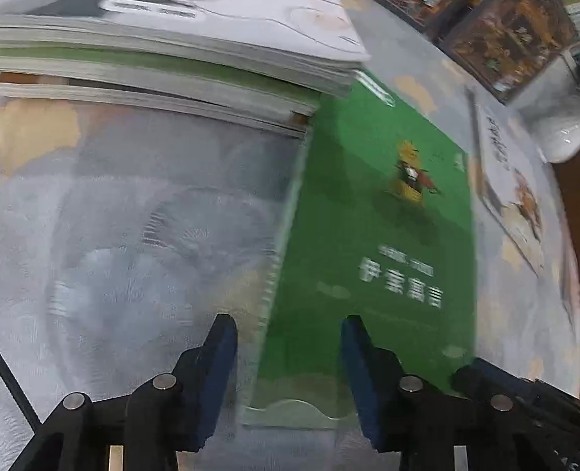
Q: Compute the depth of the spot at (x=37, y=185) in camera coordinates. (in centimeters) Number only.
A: 10.0
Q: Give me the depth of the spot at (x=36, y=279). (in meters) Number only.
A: 0.092
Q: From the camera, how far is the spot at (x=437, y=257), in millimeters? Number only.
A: 191
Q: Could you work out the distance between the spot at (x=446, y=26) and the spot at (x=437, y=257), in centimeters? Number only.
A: 37.7
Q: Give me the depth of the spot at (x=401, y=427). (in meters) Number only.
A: 0.061
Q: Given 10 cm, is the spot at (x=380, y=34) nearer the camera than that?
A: no
